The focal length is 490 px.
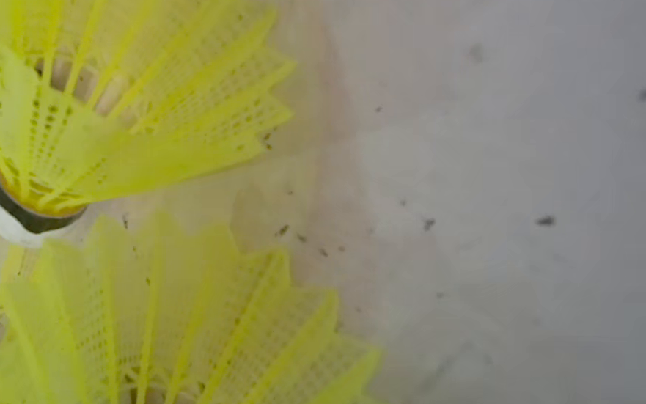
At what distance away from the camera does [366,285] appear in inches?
3.78

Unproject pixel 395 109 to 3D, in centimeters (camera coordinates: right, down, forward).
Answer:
(1.1, -1.5, 9.3)

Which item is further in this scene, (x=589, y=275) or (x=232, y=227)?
(x=232, y=227)

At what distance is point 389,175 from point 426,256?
14 mm

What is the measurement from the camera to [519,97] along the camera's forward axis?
8.7 centimetres

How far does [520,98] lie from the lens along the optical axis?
86mm

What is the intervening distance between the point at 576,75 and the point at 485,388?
4.6 cm

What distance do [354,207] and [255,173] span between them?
0.02 metres

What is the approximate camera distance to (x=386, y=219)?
0.309ft

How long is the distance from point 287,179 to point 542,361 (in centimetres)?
4.9

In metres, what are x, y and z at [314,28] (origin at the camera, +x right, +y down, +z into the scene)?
(-0.003, -0.030, 0.097)

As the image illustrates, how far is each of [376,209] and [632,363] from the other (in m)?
0.04

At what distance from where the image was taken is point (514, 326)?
0.289 feet

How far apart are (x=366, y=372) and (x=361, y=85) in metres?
0.05

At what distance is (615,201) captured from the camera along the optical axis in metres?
0.08

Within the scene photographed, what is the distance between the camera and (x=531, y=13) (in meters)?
0.09

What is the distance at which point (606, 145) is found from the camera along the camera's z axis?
0.273ft

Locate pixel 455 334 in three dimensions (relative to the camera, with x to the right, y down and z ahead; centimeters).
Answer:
(2.0, 2.1, 9.1)

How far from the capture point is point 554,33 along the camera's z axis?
0.09 metres
